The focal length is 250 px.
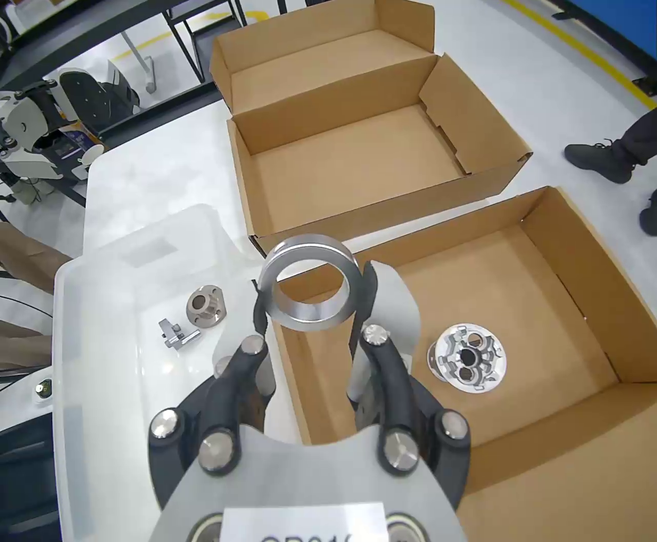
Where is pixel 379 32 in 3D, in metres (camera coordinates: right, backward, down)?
(0.105, -0.439, -0.445)

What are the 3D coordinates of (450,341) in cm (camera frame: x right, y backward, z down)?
(11.1, -21.4, 6.6)

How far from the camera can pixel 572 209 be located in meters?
0.23

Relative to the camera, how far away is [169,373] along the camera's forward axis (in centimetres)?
29.4

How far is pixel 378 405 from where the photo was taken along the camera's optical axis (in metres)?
0.07

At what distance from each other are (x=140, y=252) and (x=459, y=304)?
0.38 metres

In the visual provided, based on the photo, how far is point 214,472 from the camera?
5.2 cm

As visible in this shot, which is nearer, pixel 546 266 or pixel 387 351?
pixel 387 351

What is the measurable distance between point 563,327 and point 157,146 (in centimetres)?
68.3

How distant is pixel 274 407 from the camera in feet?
0.86

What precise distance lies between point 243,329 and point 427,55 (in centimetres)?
44.2

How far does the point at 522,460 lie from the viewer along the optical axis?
174 mm

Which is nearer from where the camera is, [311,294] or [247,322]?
[247,322]

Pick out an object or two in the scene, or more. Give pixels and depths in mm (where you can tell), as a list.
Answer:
- flanged bushing (205, 306): 301 mm
- shiny metal ring (308, 313)
- small bracket (174, 335): 294 mm
- clear plastic bin (72, 288)

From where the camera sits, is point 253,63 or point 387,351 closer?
point 387,351

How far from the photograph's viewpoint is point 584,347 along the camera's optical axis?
23.8 centimetres

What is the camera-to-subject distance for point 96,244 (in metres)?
0.38

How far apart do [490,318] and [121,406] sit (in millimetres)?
441
